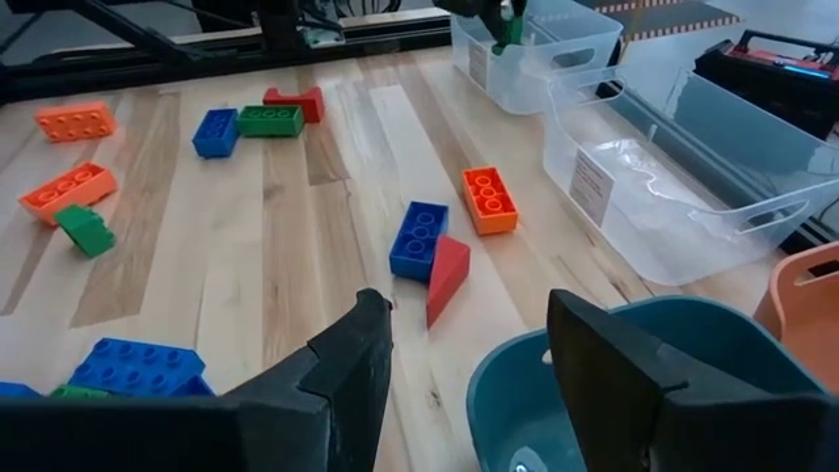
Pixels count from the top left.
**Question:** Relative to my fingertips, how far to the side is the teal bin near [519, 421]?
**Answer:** Right 39 millimeters.

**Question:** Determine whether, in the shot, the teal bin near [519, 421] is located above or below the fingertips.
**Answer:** Below.

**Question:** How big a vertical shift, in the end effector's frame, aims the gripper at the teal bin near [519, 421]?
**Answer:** Down 117 millimeters.

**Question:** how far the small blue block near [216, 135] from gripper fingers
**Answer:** 416 millimeters.

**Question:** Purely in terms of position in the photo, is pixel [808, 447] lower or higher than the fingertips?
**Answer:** Lower.

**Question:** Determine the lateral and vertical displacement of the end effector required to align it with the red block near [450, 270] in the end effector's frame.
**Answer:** Right 4 millimeters / down 66 millimeters.

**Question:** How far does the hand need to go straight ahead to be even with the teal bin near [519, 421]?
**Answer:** 86 millimeters.

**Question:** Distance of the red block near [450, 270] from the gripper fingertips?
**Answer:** 183 millimeters.

